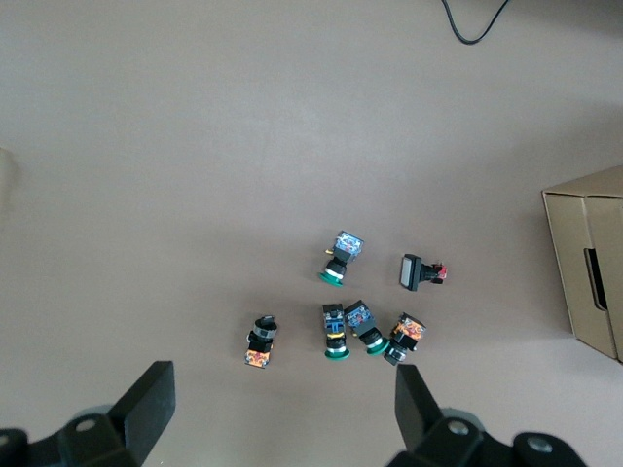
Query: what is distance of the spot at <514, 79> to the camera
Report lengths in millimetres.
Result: 543 mm
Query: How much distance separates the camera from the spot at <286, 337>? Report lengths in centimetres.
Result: 59.3 cm
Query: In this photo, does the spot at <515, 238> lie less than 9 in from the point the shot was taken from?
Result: no
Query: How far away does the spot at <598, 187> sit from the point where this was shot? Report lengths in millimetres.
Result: 483 mm
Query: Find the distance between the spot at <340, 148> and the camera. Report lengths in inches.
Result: 21.8 in
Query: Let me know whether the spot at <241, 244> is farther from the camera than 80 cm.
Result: no
